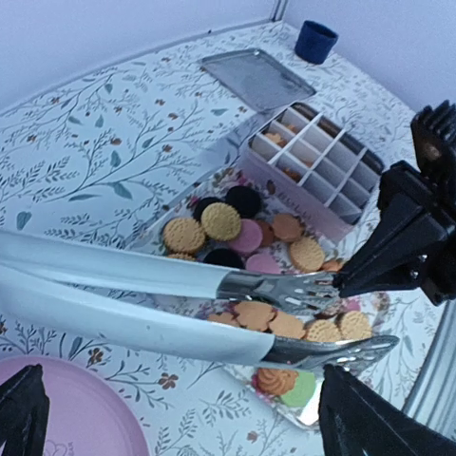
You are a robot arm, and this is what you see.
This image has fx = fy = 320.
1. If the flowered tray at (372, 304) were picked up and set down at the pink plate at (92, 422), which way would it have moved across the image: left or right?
Left.
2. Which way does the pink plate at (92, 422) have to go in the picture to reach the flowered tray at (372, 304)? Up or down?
Up.
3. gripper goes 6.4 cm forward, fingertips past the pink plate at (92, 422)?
No.
